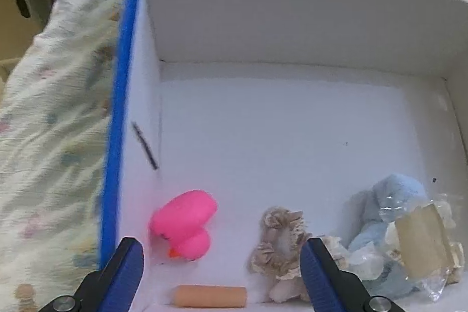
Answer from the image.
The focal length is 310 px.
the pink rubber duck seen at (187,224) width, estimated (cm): 4.4
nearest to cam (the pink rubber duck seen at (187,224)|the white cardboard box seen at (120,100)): white cardboard box
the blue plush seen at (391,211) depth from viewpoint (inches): 8.2
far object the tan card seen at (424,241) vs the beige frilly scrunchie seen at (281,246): beige frilly scrunchie
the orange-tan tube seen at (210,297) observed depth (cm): 20.6
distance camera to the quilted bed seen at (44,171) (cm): 25.1
